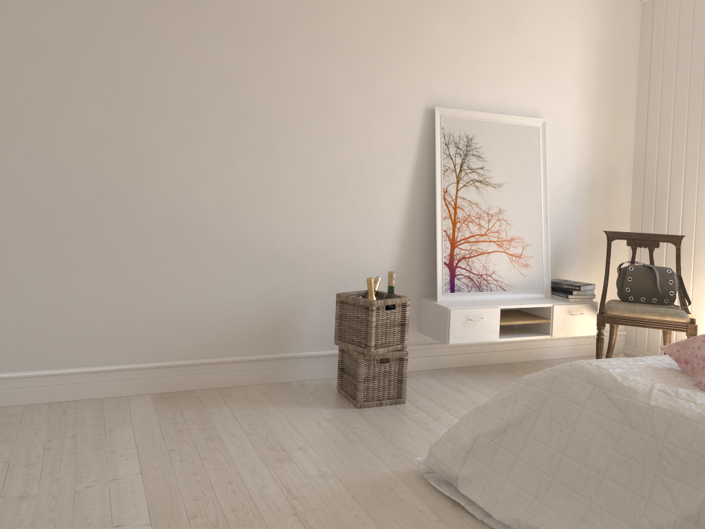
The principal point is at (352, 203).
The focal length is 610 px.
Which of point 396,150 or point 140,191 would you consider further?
point 396,150

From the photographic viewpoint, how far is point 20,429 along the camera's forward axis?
2.57 m

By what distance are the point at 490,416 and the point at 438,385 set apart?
3.99 feet

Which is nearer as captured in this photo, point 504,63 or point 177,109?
point 177,109

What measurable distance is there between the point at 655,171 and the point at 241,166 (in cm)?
286

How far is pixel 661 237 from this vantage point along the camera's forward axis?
388cm

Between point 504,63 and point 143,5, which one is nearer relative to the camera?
point 143,5

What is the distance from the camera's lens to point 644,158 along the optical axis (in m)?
4.30

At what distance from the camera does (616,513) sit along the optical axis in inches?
66.8

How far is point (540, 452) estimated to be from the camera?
2016 millimetres

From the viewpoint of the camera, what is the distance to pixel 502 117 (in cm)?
387

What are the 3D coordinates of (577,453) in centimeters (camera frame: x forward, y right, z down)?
(189, 70, 78)

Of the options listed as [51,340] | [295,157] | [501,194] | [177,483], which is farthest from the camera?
[501,194]

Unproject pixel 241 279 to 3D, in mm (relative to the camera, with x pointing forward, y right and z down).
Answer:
(3256, -596, 411)

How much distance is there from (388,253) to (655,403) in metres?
1.98

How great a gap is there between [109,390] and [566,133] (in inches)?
126

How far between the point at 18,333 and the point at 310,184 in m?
1.61

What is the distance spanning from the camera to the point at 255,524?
192 cm

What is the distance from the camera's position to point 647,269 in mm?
3609

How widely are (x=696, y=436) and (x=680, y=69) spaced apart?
3168mm

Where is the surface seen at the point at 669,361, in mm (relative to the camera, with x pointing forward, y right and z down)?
(2210, 1154, 577)

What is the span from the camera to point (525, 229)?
388 centimetres

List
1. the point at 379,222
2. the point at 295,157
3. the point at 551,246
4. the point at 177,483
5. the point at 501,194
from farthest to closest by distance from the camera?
the point at 551,246, the point at 501,194, the point at 379,222, the point at 295,157, the point at 177,483
